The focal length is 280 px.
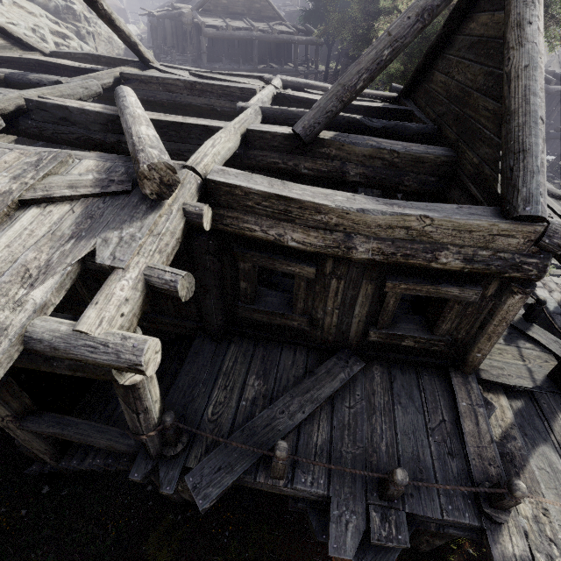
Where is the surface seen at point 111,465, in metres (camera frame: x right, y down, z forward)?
(-2.62, 2.87, 4.36)

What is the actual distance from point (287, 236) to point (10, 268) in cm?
300

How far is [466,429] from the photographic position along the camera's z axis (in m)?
4.58

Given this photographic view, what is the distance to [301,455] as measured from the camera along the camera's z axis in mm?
4203

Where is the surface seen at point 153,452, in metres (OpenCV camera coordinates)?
(-1.76, 2.39, 3.89)

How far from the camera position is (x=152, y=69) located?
33.1 feet

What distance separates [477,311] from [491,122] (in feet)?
9.78

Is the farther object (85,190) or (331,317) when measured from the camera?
(331,317)

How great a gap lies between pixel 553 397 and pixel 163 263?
7.20 m

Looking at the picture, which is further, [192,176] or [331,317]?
[331,317]

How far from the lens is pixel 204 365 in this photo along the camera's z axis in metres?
5.09

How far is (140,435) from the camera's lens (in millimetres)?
3539

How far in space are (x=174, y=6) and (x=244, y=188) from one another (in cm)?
3347

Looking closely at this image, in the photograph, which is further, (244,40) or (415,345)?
(244,40)

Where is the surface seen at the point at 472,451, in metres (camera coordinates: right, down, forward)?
(2.98, 2.67, 4.37)

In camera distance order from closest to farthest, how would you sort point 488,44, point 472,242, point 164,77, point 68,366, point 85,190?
point 68,366 < point 85,190 < point 472,242 < point 488,44 < point 164,77

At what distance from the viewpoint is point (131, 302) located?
2.66 meters

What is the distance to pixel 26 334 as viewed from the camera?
2.36 meters

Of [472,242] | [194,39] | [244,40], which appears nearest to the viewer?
[472,242]

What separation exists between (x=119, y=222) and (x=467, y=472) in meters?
5.90

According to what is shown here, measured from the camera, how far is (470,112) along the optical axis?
16.8 ft

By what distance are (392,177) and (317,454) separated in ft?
16.9

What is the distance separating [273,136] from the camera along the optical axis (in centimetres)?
555
